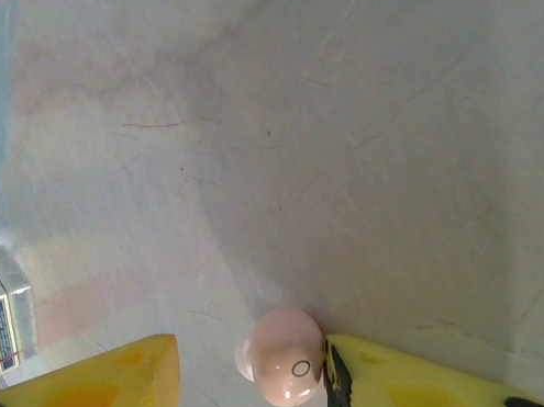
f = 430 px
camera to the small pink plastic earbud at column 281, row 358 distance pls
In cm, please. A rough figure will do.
9 centimeters
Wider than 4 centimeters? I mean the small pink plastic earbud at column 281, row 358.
No
